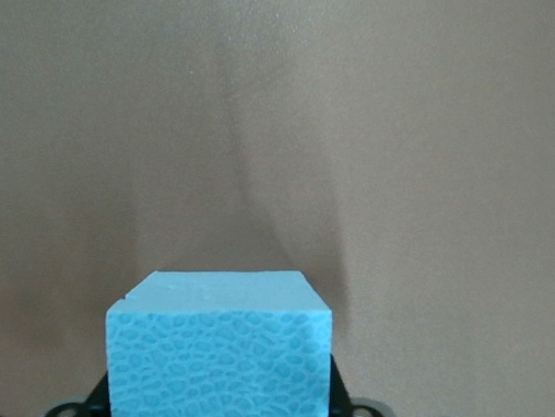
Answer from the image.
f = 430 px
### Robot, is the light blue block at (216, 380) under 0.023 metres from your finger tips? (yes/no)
No.

